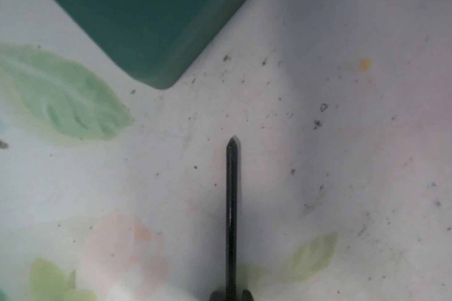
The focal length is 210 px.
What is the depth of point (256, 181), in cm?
8.6
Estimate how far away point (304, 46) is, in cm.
7.6
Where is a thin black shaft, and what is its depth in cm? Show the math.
Pixel: (232, 147)
Endpoints: (231, 300), (232, 138)
Apparent size = √((232 − 231)² + (300 − 138)²) = 162 px
True size ≈ 6.7 cm
Depth = focal length × true size ÷ apparent size = 210 × 6.7 ÷ 162 = 8.7 cm
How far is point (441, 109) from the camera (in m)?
0.085
